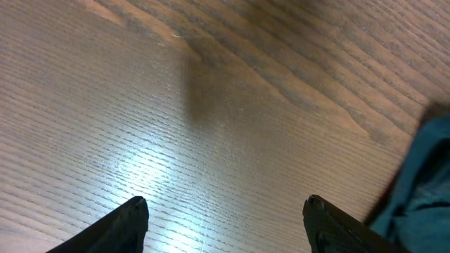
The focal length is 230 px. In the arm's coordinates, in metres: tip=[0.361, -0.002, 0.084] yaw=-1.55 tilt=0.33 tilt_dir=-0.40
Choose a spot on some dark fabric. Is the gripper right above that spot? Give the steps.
Dark fabric: pixel (411, 223)
Spot straight below the gripper: (209, 150)
Gap right in the picture ≈ 0.200 m
Gap up in the picture ≈ -0.080 m
Picture right, in the arm's axes = (cos(yaw), sin(yaw)) = (cos(-1.55), sin(-1.55)) = (0.021, -1.000)
Picture up, in the arm's axes = (-sin(yaw), cos(yaw)) = (1.000, 0.021)
Move = gap right × picture right + gap up × picture up = 0.200 × (0.021, -1.000) + (-0.080) × (1.000, 0.021) = (-0.076, -0.202) m
Target = tip + move = (0.361, -0.002) + (-0.076, -0.202) = (0.285, -0.204) m
Length of the move = √((-0.076)² + (-0.202)²) = 0.216 m
Lined up (within 0.02 m)? 0.216 ≥ 0.02, so no
